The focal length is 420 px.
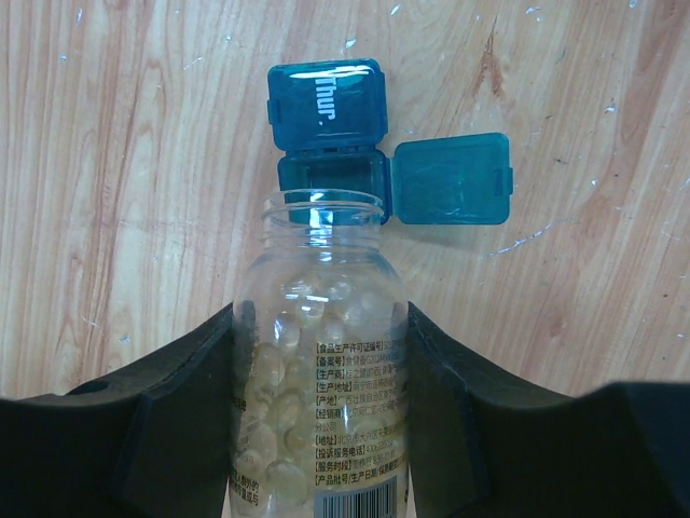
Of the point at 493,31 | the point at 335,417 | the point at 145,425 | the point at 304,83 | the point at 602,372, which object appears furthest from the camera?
the point at 602,372

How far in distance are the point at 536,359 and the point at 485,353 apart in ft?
0.077

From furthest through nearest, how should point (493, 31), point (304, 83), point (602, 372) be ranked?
point (602, 372) → point (493, 31) → point (304, 83)

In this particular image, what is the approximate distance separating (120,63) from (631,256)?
0.734ft

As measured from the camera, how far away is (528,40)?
0.163 m

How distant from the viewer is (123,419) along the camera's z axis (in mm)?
60

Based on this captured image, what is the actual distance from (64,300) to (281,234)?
0.398 ft

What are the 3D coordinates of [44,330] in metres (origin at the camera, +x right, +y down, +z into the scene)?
(-0.127, 0.032, 0.178)

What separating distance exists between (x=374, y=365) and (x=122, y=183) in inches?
5.10

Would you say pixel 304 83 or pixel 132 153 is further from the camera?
pixel 132 153

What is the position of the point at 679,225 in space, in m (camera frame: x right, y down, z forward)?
(0.144, -0.013, 0.177)

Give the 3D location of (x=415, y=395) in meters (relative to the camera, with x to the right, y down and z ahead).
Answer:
(0.019, 0.036, 0.108)

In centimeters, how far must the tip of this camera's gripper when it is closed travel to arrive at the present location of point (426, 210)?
5.0

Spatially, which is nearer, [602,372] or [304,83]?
[304,83]

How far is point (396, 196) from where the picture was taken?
148 mm

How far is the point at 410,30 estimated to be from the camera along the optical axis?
0.529ft

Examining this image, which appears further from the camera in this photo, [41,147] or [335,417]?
[41,147]

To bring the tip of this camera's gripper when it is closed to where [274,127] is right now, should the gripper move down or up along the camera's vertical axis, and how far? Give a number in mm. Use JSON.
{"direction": "up", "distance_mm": 64}

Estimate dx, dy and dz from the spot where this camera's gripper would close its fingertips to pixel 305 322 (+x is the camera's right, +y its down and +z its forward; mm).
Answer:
(-2, -4, -47)

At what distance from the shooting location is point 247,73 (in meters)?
0.162

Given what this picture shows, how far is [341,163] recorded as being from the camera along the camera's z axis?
147mm

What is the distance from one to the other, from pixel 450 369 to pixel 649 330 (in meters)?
0.153

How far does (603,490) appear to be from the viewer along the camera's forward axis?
0.127 feet

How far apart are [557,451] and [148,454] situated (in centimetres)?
6.0

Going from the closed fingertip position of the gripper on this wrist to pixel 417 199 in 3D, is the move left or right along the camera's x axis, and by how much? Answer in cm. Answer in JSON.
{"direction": "right", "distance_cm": 3.2}

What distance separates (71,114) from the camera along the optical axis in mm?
163

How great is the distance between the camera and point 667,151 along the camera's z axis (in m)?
0.172
